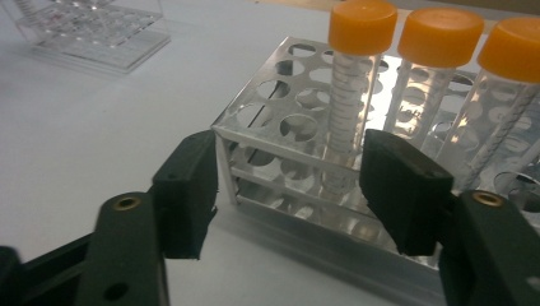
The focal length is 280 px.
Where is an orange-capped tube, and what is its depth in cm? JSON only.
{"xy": [362, 18], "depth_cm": 8.3}
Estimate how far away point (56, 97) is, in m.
0.28
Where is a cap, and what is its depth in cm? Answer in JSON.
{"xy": [443, 29], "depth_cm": 7.5}
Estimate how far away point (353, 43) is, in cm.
8.6
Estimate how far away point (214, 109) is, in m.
0.26
